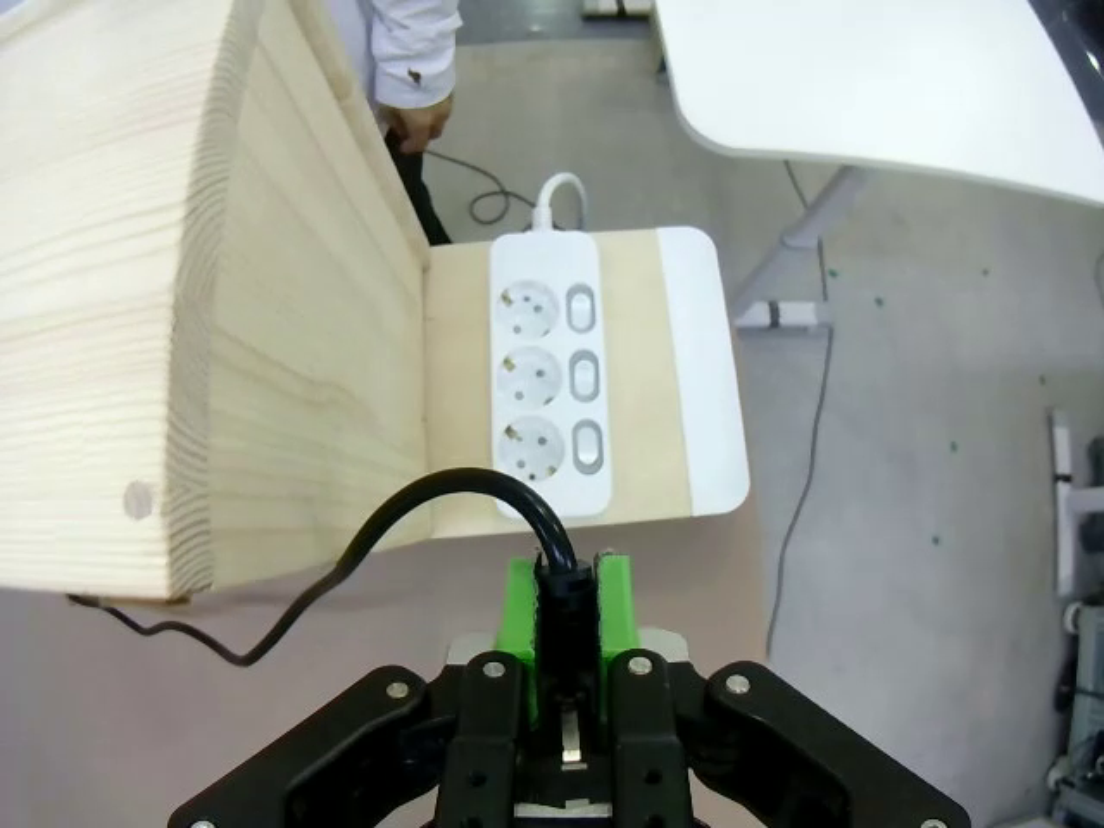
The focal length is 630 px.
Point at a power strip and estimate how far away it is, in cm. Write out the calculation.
Location: (549, 409)
Opposite edges: (492, 377), (606, 371)
Apparent size = sqrt((606 - 492)**2 + (377 - 371)**2) = 114 px
Physical size ~ 6.8 cm
Distance from the camera = focal length * physical size / apparent size = 630 * 6.8 / 114 = 37.6 cm
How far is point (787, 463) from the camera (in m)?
1.348
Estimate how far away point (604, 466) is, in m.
0.359
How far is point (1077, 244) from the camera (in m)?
1.444
